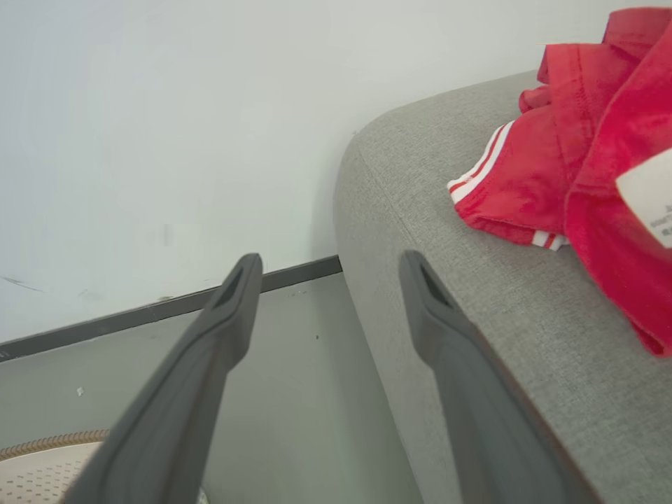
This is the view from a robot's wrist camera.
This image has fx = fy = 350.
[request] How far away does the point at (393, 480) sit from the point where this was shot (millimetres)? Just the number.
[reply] 447
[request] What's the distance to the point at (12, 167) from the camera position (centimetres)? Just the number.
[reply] 40.0
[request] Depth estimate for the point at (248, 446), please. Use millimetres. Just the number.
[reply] 487
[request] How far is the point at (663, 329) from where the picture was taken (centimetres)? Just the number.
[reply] 14.8
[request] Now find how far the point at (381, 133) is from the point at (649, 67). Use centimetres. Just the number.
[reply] 24.5
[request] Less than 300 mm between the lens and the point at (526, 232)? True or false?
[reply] true
